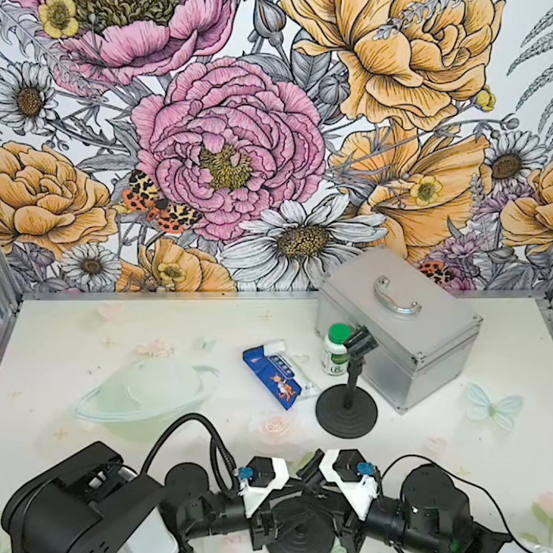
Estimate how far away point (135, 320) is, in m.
1.207
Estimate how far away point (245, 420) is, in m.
1.040
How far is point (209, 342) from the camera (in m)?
1.152
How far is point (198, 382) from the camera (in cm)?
109.5
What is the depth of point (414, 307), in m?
0.993
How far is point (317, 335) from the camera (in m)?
1.162
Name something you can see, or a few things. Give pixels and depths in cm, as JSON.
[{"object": "black round stand base", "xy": [334, 417], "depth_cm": 103.4}, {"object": "white bottle green cap", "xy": [334, 360], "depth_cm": 107.1}, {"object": "blue white bandage packet", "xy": [270, 361], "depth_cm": 107.9}]
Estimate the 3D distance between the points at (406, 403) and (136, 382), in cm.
50.6
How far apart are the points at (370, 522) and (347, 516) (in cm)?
3.0
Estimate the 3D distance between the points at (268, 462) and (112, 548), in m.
0.255
